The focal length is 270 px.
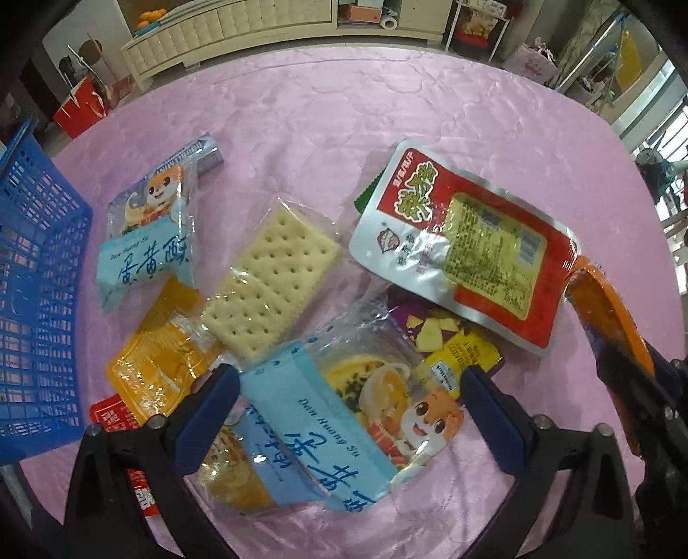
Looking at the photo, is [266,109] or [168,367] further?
[266,109]

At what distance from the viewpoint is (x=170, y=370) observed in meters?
0.118

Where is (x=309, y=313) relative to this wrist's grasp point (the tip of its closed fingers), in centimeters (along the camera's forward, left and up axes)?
(0.4, 2.0, 2.2)

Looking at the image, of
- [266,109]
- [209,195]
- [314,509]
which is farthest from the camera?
[266,109]

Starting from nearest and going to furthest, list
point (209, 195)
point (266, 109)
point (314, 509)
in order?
point (314, 509) → point (209, 195) → point (266, 109)

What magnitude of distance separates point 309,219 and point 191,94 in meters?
0.226

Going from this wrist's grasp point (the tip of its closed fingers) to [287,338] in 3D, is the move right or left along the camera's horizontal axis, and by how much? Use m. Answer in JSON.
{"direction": "left", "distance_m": 0.031}

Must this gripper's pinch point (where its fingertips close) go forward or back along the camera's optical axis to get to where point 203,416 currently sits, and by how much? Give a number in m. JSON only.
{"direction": "back", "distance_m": 0.057}

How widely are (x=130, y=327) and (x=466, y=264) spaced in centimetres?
20.7

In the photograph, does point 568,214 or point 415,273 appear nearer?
point 415,273

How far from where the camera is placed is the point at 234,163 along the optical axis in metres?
0.158

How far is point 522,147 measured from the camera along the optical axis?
176mm

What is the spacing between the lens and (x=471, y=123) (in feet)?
0.584

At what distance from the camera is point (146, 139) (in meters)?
0.169

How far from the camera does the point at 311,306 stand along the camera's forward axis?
5.33 inches

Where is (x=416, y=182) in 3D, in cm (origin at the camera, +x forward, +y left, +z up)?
(13.2, -3.7, 5.8)

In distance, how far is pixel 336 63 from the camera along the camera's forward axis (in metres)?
0.195

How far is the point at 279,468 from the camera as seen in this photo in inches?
4.26

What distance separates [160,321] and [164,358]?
22 millimetres

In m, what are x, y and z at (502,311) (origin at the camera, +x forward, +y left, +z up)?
(0.123, -0.082, -0.012)

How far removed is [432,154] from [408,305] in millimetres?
89

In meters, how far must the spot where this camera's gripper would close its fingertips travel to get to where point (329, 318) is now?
0.022

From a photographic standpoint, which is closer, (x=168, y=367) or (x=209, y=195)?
(x=168, y=367)

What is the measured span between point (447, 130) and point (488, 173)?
49mm

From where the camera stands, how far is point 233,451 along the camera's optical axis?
110mm

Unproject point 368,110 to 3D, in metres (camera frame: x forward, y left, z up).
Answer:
(0.174, -0.016, 0.142)

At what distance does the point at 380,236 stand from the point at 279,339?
7.0 cm
